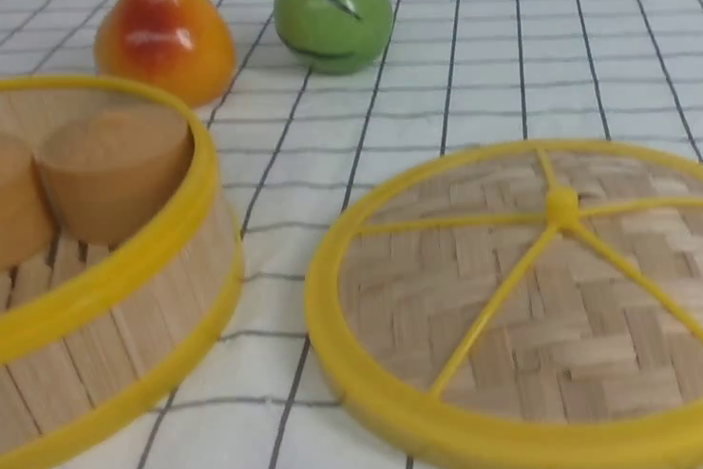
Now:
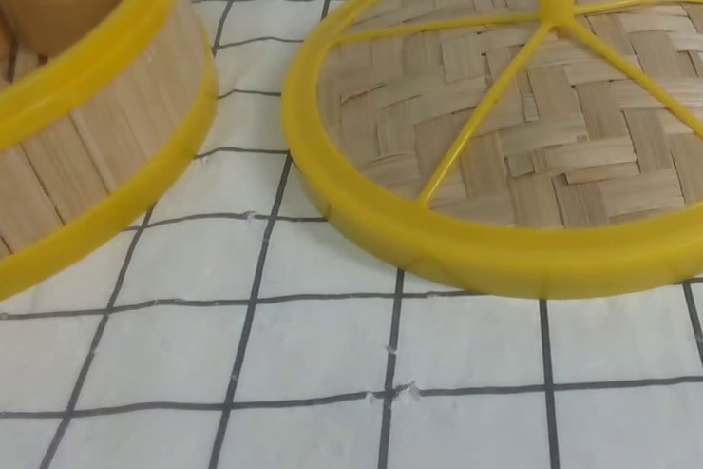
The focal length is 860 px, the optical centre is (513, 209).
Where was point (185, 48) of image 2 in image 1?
[219, 240]
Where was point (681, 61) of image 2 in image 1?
[677, 262]
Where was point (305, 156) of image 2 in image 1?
[324, 344]
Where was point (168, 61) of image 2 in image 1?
[203, 253]
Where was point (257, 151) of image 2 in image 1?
[278, 335]
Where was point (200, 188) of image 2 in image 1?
[222, 371]
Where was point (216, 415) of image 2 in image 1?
out of view
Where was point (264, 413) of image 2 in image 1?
out of view
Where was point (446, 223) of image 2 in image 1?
[456, 415]
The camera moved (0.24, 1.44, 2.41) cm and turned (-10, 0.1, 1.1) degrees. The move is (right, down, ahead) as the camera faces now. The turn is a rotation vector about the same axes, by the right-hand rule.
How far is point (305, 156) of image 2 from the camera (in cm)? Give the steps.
Same point in image 1: (324, 344)
Lens distortion: small
Corrected for the turn = (324, 344) rotated by (10, -0.1, -1.1) degrees = (326, 196)
Parallax in y = 196 − 156 = 40 px
Pixels from centre = 196 − 209 = -13 px
Depth = (focal length × move down − pixels from centre × move ahead) ÷ parallax = (860 × 1.44 − (-13) × 2.41) ÷ 40 = (1238.4 − (-31.33)) ÷ 40 = 1269.73 ÷ 40 = 31.7 cm
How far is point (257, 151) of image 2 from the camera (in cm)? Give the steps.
Same point in image 1: (278, 335)
Lens distortion: small
Corrected for the turn = (278, 335) rotated by (10, -0.1, -1.1) degrees = (280, 188)
Parallax in y = 188 − 151 = 37 px
Pixels from centre = 188 − 209 = -21 px
Depth = (focal length × move down − pixels from centre × move ahead) ÷ parallax = (860 × 1.44 − (-21) × 2.41) ÷ 37 = (1238.4 − (-50.61)) ÷ 37 = 1289.01 ÷ 37 = 34.8 cm
